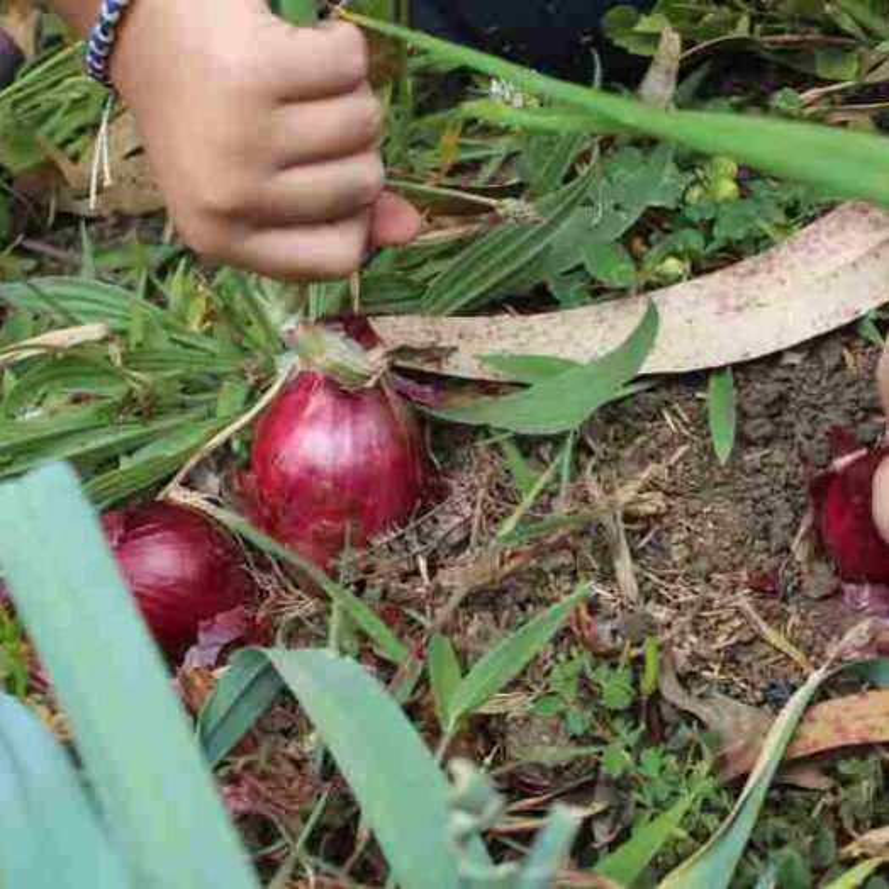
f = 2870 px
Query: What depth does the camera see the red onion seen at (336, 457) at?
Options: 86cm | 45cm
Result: 86cm
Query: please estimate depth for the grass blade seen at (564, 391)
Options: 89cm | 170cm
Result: 89cm
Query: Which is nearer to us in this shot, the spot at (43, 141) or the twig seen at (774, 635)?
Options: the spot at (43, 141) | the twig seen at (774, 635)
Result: the twig seen at (774, 635)
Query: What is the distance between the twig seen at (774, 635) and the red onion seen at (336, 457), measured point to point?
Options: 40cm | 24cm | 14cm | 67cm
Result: 14cm
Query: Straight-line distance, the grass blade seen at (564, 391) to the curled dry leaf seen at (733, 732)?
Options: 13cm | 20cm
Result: 13cm
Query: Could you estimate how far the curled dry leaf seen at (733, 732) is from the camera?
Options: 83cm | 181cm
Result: 83cm
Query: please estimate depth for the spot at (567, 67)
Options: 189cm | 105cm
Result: 105cm
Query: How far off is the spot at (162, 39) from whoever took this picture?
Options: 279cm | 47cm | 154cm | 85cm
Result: 85cm
